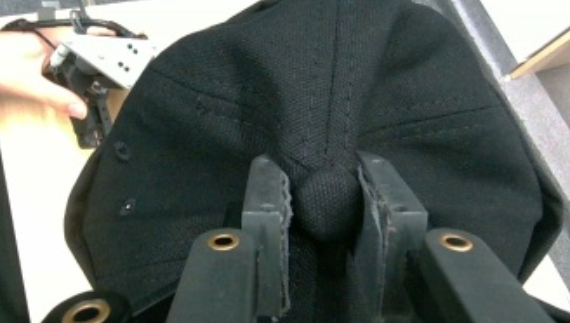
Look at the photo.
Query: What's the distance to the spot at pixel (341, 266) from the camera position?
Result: 100 mm
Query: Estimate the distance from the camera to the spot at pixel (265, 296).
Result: 80 mm
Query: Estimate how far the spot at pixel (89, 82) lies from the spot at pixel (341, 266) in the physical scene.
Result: 358 mm
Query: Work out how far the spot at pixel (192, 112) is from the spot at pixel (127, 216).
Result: 47 mm
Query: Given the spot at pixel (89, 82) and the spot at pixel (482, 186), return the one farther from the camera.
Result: the spot at pixel (89, 82)
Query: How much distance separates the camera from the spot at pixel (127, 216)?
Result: 141 mm
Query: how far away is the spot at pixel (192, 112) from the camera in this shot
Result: 133 mm
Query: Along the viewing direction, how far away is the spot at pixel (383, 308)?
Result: 81 mm
